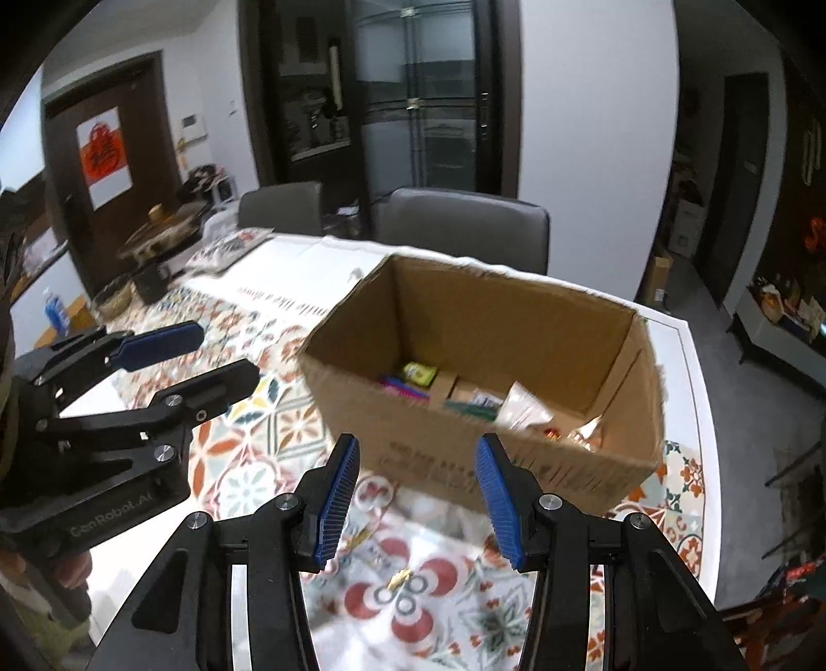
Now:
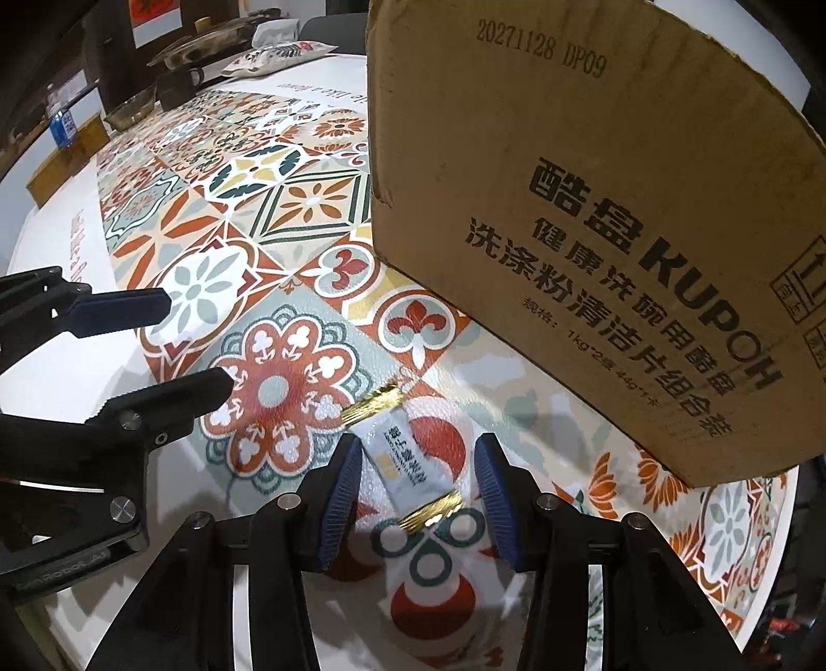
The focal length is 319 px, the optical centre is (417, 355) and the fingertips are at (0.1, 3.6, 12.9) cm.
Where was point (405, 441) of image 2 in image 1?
[377, 551]
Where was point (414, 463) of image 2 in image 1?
[384, 559]
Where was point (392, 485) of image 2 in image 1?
[376, 571]
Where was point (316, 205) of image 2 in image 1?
[301, 429]
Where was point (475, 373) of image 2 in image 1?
[408, 511]
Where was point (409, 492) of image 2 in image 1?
[385, 572]
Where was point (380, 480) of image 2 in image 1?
[371, 570]
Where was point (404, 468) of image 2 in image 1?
[379, 562]
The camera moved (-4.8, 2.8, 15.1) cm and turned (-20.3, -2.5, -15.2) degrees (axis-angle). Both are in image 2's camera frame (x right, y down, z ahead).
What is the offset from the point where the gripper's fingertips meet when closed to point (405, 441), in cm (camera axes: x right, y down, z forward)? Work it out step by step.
Match in image 1: (377, 551)
Lens distortion: too large to triangulate
Depth by eye: about 11.8 cm
Right of the camera = (x - centre x) * depth / focal length = (405 - 417) * 11.8 / 319 = -0.4 cm
Down from the camera = (y - centre y) * depth / focal length = (441 - 355) * 11.8 / 319 = 3.2 cm
Offset = (right, down, depth) - fingertips = (-0.4, 3.2, 11.8) - (0.1, 3.6, 12.9) = (-0.5, -0.4, -1.1) cm
Between the fingers? yes
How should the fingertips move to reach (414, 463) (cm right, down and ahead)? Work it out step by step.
Match in image 1: (384, 559)
Lens distortion: too large to triangulate
Depth by eye: about 11.6 cm
Right of the camera: about -0.1 cm
Down from the camera: about 4.1 cm
Offset = (right, down, depth) - fingertips = (-0.1, 4.1, 11.6) - (0.1, 3.6, 12.9) = (-0.2, 0.5, -1.3) cm
Between the fingers? yes
